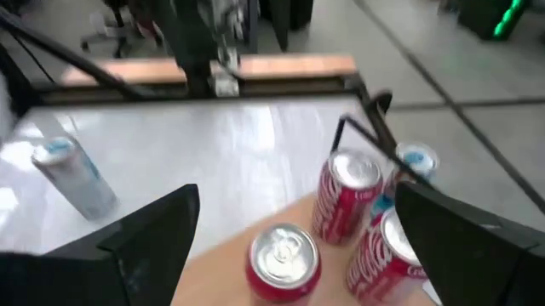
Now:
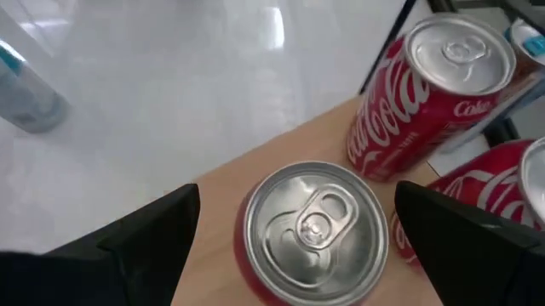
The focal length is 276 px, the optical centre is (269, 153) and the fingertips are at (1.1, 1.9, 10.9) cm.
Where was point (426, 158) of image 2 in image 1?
[359, 226]
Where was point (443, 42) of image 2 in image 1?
[347, 161]
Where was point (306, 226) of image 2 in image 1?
[279, 251]
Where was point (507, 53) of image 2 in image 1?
[378, 166]
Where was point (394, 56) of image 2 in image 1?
[325, 169]
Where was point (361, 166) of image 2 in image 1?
[322, 234]
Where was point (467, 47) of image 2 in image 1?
[358, 163]
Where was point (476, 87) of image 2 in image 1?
[363, 184]
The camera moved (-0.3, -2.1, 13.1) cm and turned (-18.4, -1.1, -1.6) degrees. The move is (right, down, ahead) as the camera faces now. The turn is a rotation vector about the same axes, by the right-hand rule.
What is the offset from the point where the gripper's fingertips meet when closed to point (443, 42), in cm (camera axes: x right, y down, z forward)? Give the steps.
Match in image 1: (347, 161)
Lens distortion: small
Without the rotation = (347, 161) rotated by (18.4, 1.1, 1.6) degrees = (357, 72)
Parallax in x = 357 - 443 = -86 px
Pixels from centre = 357 - 269 = 88 px
Depth = (focal length × move right - pixels from centre × move ahead) / parallax = (276 × (-0.3) - 88 × 13.1) / (-86) = (-82.8 - 1152.8) / (-86) = -1235.6 / (-86) = 14.4 cm
Right of the camera ≈ 9.2 cm
Down from the camera ≈ -5.9 cm
From the fingertips = (right, down, depth) - fingertips = (9.2, -5.9, 14.4) - (1.1, 1.9, 10.9) = (8.1, -7.8, 3.5) cm
Between the fingers? no
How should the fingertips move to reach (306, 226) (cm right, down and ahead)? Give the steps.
Match in image 1: (279, 251)
Lens distortion: small
Without the rotation = (279, 251) rotated by (18.4, 1.1, 1.6) degrees = (282, 159)
Parallax in y = 159 - 226 = -67 px
Pixels from centre = 159 - 153 = 6 px
Depth = (focal length × move down - pixels from centre × move ahead) / parallax = (276 × (-2.1) - 6 × 13.1) / (-67) = (-579.6 - 78.6) / (-67) = -658.2 / (-67) = 9.8 cm
Right of the camera = (x - centre x) × depth / focal length = (306 - 269) × 9.8 / 276 = 1.3 cm
Down from the camera = (y - centre y) × depth / focal length = (226 - 153) × 9.8 / 276 = 2.6 cm
From the fingertips = (right, down, depth) - fingertips = (1.3, 2.6, 9.8) - (1.1, 1.9, 10.9) = (0.2, 0.7, -1.1) cm
Between the fingers? yes
